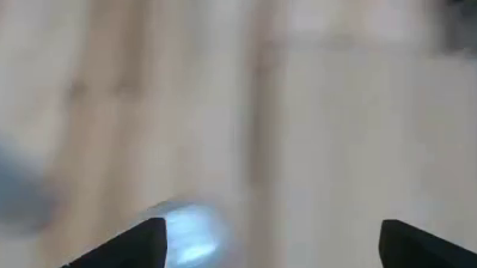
[request] How far do the fingertips need to slide left or right to match up with the red can at <187, 250> (centimeters)?
[reply] 3.9 left
[request] The red can at <187, 250> — how far ahead of the fingertips along the approach axis (centimeters)? Leave out the unit.
[reply] 8.9
[request] What vertical correction in the tool frame aligns the tool tip with the red can at <187, 250> (centimeters)?
[reply] 6.1 down
